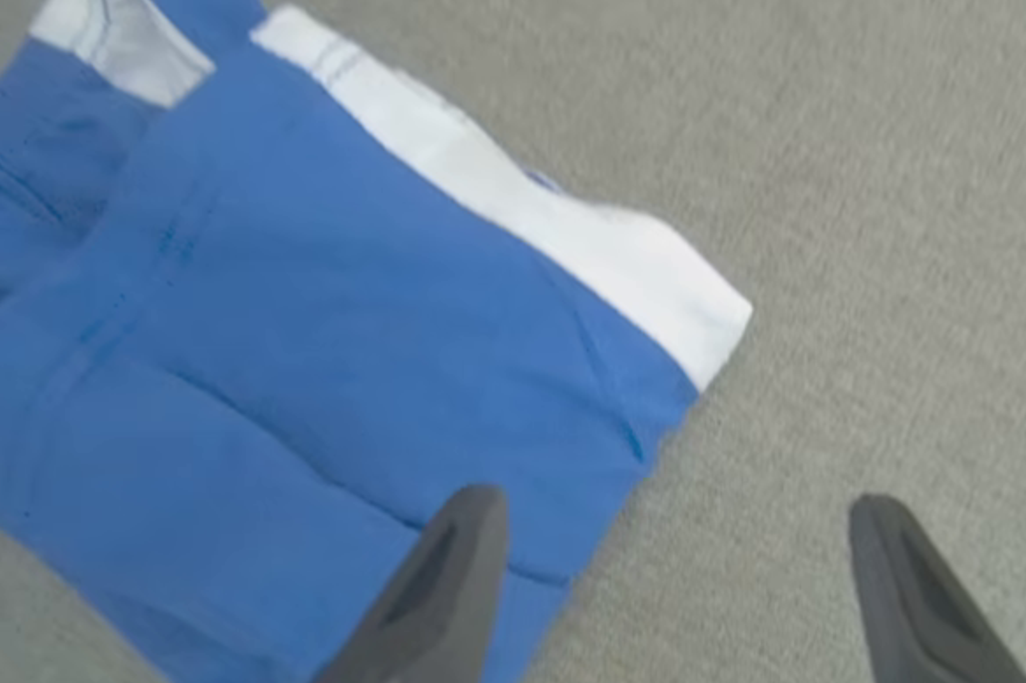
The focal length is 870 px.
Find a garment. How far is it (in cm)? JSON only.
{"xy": [209, 306], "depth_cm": 17.5}
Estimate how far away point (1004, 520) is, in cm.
23.0
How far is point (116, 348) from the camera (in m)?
0.17
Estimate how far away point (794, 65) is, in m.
0.26
